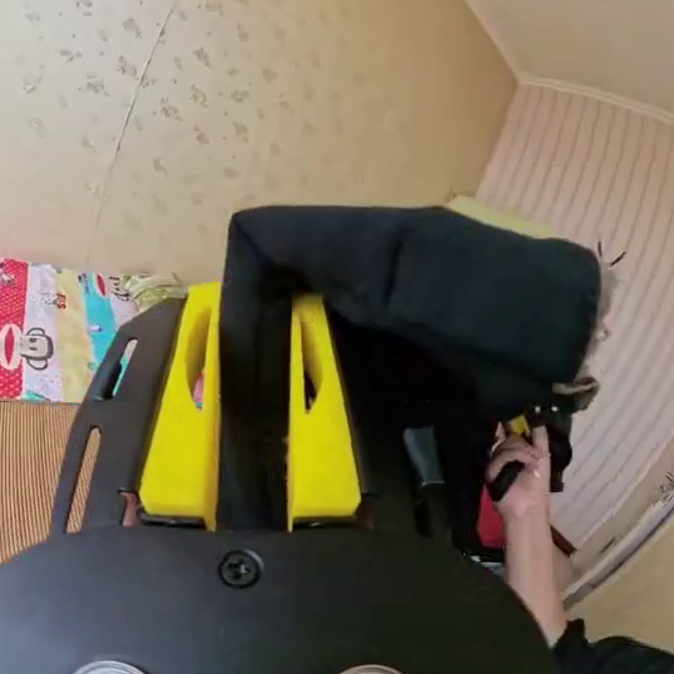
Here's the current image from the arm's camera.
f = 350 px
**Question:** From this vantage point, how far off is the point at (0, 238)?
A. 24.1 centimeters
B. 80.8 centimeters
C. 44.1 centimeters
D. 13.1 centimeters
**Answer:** B

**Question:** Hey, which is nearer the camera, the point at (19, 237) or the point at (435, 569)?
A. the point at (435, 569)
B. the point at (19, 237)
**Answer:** A

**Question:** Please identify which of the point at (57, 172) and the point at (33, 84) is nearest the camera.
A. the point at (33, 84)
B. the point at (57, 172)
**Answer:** A

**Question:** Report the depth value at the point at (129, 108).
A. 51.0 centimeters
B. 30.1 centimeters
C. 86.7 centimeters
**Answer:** C

